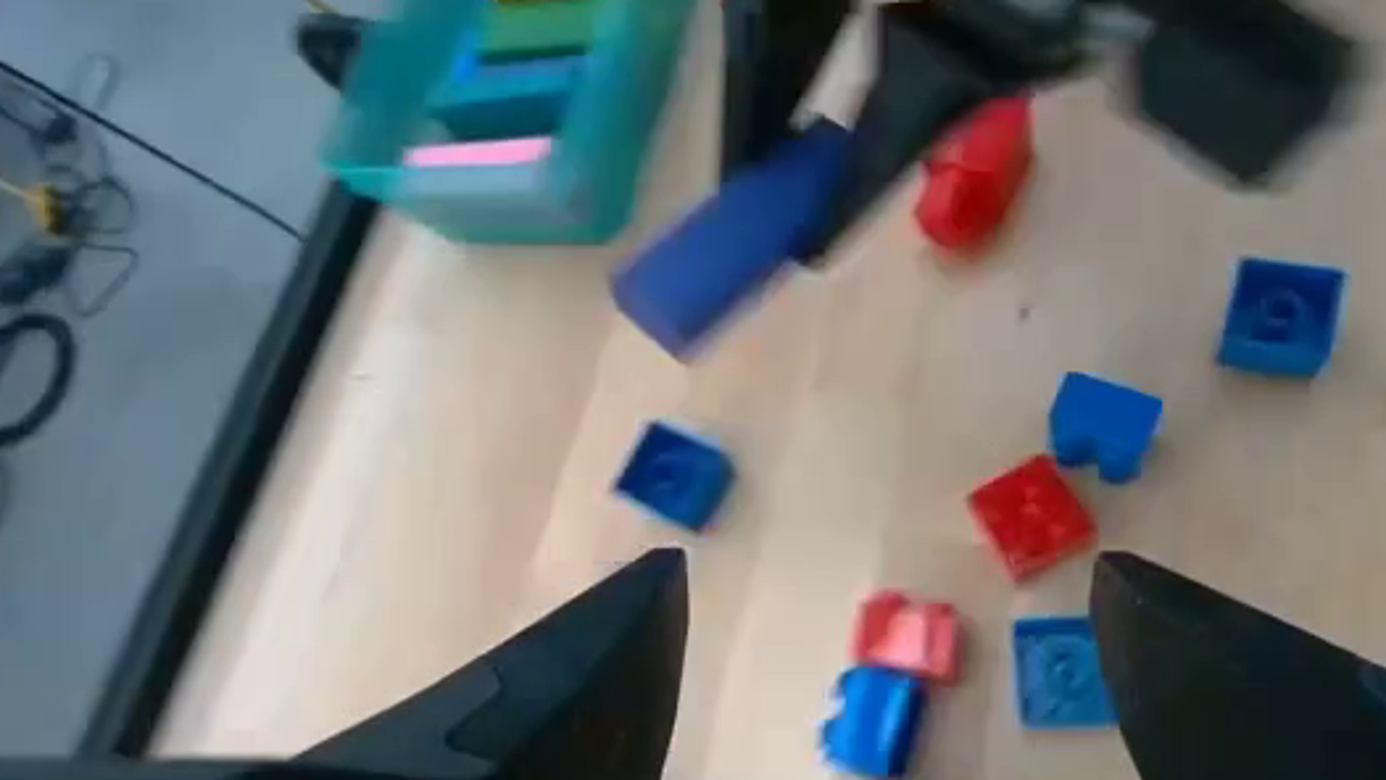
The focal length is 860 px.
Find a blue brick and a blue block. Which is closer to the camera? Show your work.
Blue brick: pixel (678, 473), depth ~ 31.9 cm
Blue block: pixel (1287, 296), depth ~ 27.8 cm
Depths: 27.8 < 31.9
Answer: blue block
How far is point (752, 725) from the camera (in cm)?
30.1
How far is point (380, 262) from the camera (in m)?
0.430
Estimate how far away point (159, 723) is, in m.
0.371
